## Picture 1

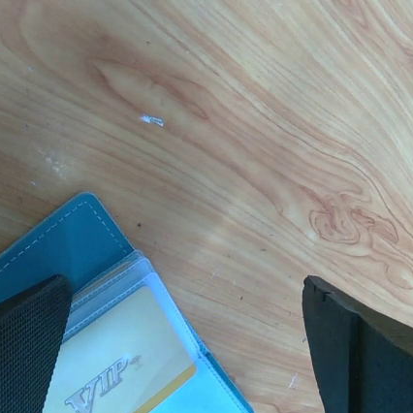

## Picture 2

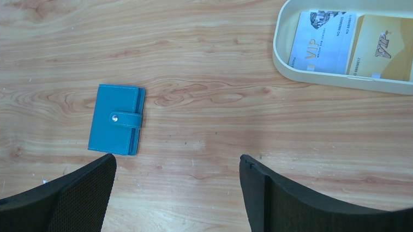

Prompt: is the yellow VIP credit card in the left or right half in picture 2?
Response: right

